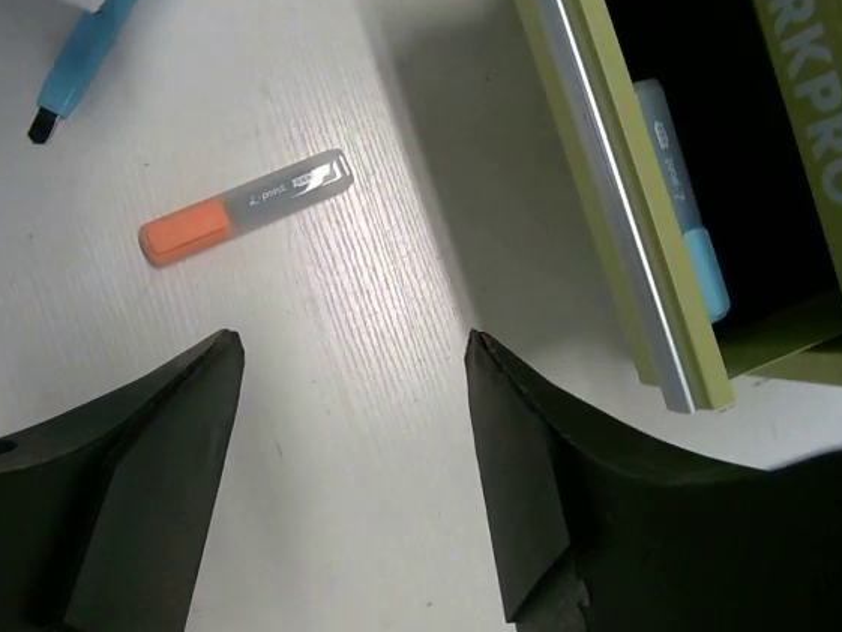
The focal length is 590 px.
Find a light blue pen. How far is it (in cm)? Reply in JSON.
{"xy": [80, 60], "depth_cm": 30.8}
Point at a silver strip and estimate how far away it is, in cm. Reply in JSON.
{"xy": [556, 20], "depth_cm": 22.5}
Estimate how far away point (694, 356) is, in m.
0.22
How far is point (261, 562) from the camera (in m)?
0.32
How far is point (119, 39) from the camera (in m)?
0.32
